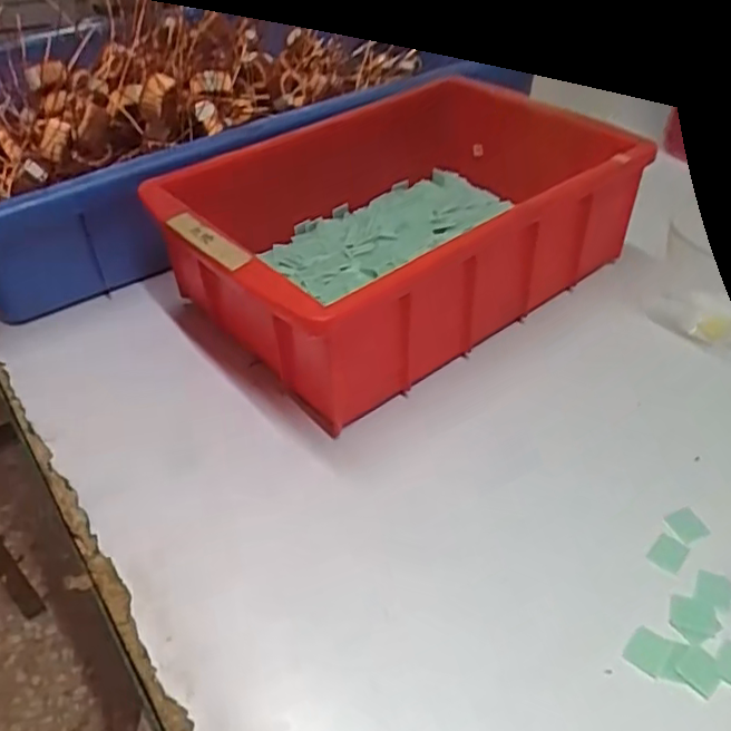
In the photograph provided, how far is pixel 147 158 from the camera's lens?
11.70 inches

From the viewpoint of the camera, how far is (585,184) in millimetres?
289

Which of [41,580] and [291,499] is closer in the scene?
[291,499]

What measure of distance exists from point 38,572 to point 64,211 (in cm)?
95.9

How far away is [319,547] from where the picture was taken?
24.9 centimetres

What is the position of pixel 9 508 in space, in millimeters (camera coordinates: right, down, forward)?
(-596, 240, 1153)

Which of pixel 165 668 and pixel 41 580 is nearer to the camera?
pixel 165 668

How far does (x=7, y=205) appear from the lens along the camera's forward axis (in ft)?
0.931

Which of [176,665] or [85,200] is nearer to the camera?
[176,665]

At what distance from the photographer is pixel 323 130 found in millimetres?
333

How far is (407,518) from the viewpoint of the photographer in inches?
9.86

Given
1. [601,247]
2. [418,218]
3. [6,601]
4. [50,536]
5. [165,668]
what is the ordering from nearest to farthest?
1. [165,668]
2. [601,247]
3. [418,218]
4. [6,601]
5. [50,536]

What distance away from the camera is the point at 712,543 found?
0.223 meters

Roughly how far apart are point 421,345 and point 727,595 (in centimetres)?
13.1

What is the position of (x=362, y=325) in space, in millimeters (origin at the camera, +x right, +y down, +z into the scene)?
(-1, -13, 231)

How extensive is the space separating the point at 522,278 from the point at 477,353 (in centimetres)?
3.8

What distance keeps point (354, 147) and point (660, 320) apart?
169mm

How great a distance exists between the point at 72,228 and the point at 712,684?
0.293 m

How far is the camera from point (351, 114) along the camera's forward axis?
0.338 meters

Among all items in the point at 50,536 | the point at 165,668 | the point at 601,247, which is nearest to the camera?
the point at 165,668

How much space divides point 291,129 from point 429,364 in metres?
0.139

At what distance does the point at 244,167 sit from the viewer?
311 mm

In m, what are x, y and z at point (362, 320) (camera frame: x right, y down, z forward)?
(-0.001, -0.015, 0.229)
